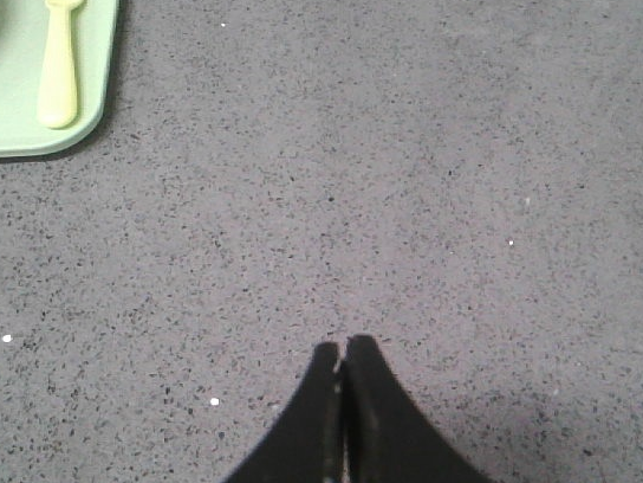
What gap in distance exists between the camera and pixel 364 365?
0.101 metres

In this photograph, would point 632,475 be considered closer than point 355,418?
No

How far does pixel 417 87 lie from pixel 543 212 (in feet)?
0.384

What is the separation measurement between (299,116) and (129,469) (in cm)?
21.6

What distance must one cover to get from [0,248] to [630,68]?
40.4 centimetres

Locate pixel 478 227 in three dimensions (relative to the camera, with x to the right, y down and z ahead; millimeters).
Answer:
(87, -8, 321)

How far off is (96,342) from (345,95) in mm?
208

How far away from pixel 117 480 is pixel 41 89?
0.788ft

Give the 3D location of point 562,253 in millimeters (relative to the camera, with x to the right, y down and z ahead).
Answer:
(130, 7, 313)

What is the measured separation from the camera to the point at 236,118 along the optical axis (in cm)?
36.1

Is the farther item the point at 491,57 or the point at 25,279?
the point at 491,57

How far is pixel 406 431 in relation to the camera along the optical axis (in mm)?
80

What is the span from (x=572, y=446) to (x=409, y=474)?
22.6cm

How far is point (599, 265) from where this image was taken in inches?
12.17

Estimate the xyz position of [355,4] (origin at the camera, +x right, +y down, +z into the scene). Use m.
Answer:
(0.025, -0.173, 0.422)

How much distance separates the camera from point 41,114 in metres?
0.355

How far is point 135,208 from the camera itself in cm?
32.6

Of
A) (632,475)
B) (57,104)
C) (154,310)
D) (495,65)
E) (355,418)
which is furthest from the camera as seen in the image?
(495,65)

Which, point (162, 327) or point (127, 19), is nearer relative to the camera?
point (162, 327)

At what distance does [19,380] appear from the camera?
276 mm

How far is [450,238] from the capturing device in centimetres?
31.8

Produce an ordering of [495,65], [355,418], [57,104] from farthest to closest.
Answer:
1. [495,65]
2. [57,104]
3. [355,418]

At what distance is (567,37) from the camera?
0.405m
